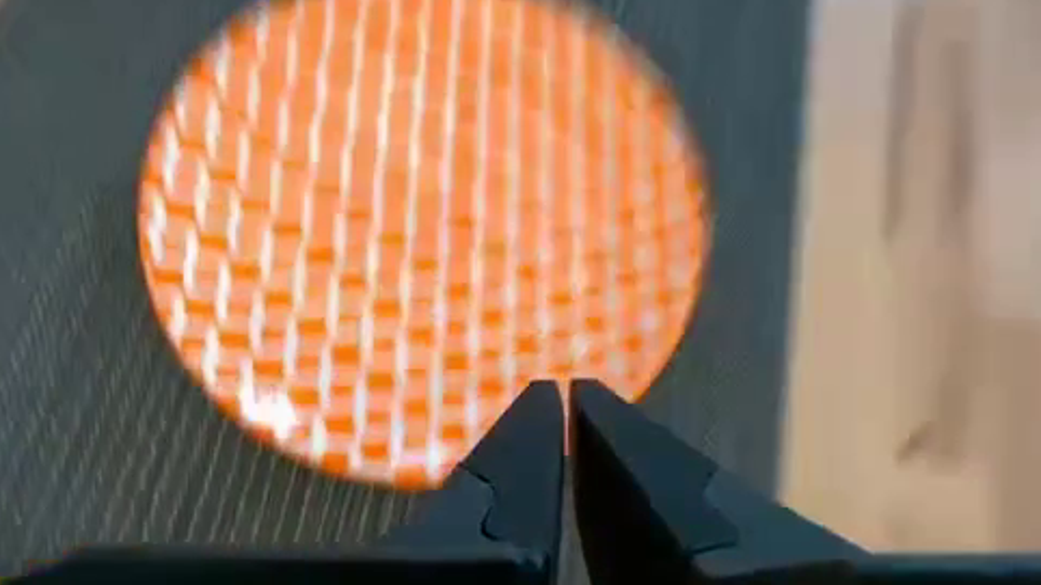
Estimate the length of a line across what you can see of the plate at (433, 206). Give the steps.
True size ~ 22.8 cm
Opposite edges: (160, 321), (675, 102)
Apparent size = sqrt((675 - 160)**2 + (321 - 102)**2) = 560 px
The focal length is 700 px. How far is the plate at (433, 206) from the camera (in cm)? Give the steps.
Distance = focal length * true size / apparent size = 700 * 22.8 / 560 = 28.5 cm
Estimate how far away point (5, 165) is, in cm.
27.3
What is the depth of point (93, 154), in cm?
28.0
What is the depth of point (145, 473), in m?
0.246
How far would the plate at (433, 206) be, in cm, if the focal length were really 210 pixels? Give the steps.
Distance = focal length * true size / apparent size = 210 * 22.8 / 560 = 8.6 cm
